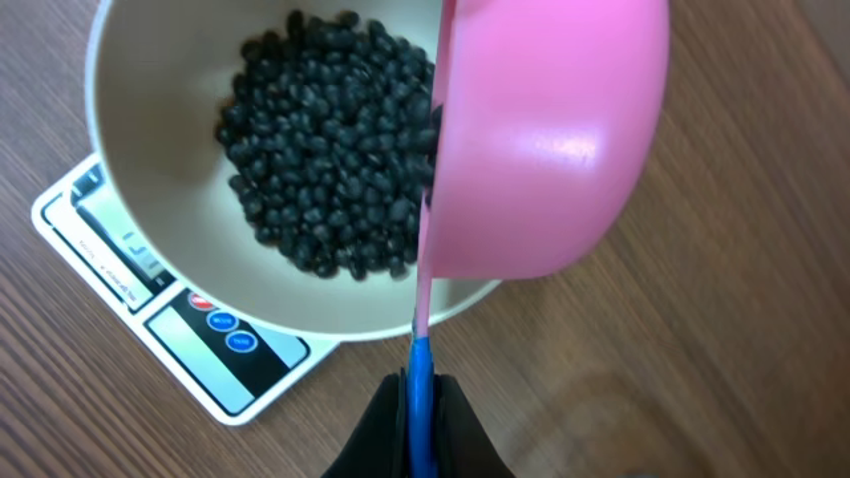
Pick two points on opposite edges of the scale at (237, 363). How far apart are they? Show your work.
Physical size ≈ 15.3 cm
Opposite edges: (40, 196), (286, 388)
Size in pixels = √((286 - 40)² + (388 - 196)²) = 312 px
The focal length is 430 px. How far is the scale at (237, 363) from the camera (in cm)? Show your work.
Distance from the camera = focal length · physical size / size in pixels = 430 · 15.3 / 312 = 21.1 cm
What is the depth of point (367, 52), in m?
0.206
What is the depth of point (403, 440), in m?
0.070
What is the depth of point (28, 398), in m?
0.221
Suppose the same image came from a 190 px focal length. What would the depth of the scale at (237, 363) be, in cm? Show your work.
Distance from the camera = focal length · physical size / size in pixels = 190 · 15.3 / 312 = 9.3 cm
